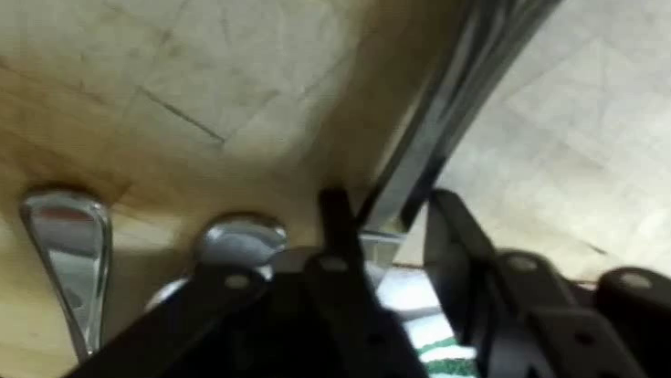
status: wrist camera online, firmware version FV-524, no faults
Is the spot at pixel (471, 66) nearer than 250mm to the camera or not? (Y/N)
Y

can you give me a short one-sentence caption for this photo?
a gripper reaches over a worn surface with shiny metal utensils on it.

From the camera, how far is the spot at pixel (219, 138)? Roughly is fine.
148mm

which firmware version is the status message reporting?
it's FV-524

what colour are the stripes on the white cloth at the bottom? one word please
green

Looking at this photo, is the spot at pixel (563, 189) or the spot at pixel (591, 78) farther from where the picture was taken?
the spot at pixel (563, 189)

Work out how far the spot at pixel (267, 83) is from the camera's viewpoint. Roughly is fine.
136mm

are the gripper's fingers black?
yes, they're black

